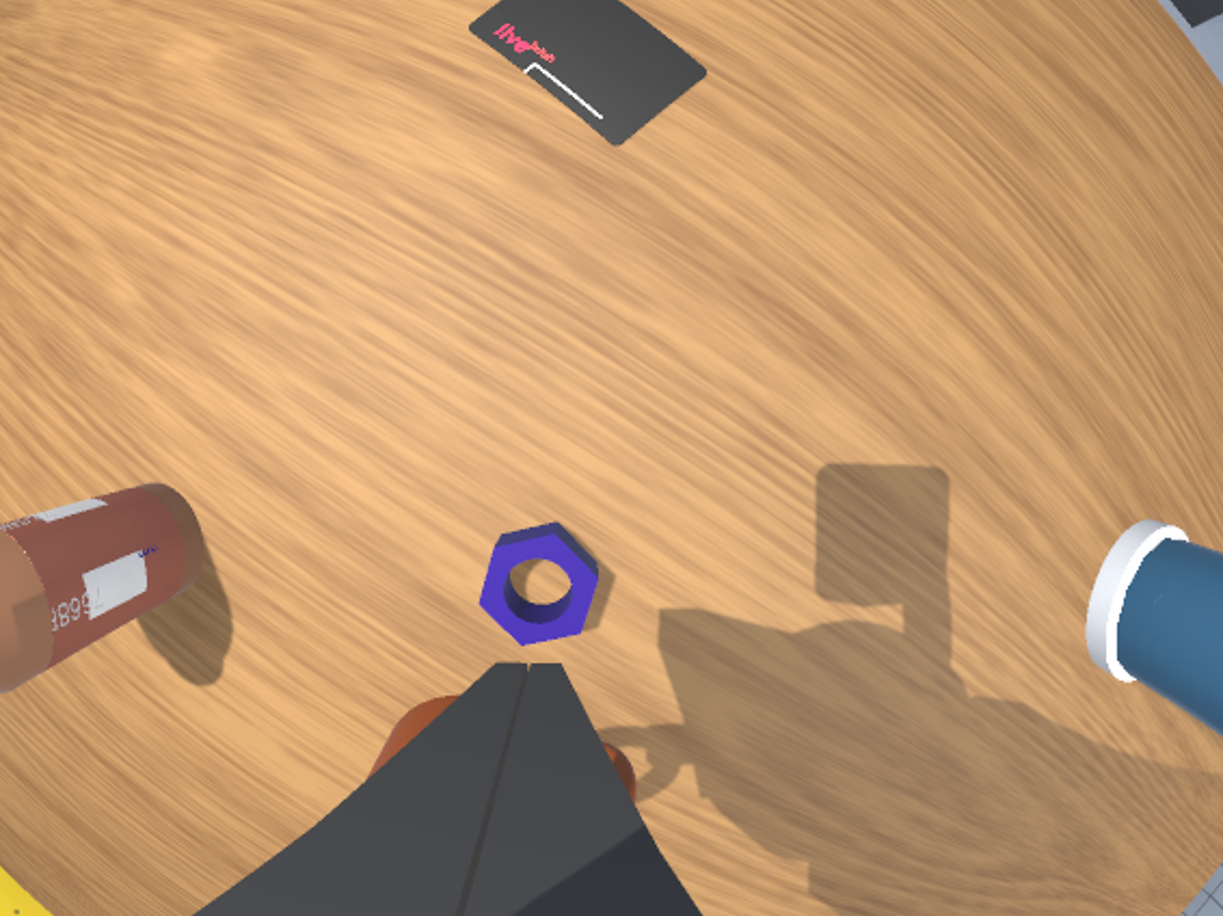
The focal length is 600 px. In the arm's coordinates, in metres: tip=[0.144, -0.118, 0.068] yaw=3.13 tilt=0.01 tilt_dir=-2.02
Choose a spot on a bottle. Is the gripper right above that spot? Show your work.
Bottle: pixel (33, 595)
Going straight down, the gripper lands at: (553, 553)
Offset right in the image ≈ -0.159 m
Offset up in the image ≈ 0.002 m
Image right, in the arm's axes = (cos(yaw), sin(yaw)) = (cos(3.13), sin(3.13)) = (-1.000, 0.012)
Image up, in the arm's axes = (-sin(yaw), cos(yaw)) = (-0.012, -1.000)
Move = offset right × image right + offset up × image up = -0.159 × (-1.000, 0.012) + 0.002 × (-0.012, -1.000) = (0.159, -0.004) m
New position = tip + move = (0.144, -0.118) + (0.159, -0.004) = (0.303, -0.122) m
Distance to move = √(0.159² + (-0.004)²) = 0.159 m
Lined up (within 0.02 m)? 0.159 ≥ 0.02, so no
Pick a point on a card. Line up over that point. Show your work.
Card: pixel (588, 52)
Going straight down, the gripper lands at: (553, 553)
Offset right in the image ≈ 0.013 m
Offset up in the image ≈ 0.195 m
Image right, in the arm's axes = (cos(yaw), sin(yaw)) = (cos(3.13), sin(3.13)) = (-1.000, 0.012)
Image up, in the arm's axes = (-sin(yaw), cos(yaw)) = (-0.012, -1.000)
Move = offset right × image right + offset up × image up = 0.013 × (-1.000, 0.012) + 0.195 × (-0.012, -1.000) = (-0.015, -0.195) m
New position = tip + move = (0.144, -0.118) + (-0.015, -0.195) = (0.129, -0.313) m
Distance to move = √((-0.015)² + (-0.195)²) = 0.196 m
Lined up to begin with (within 0.02 m)? 0.196 ≥ 0.02, so no
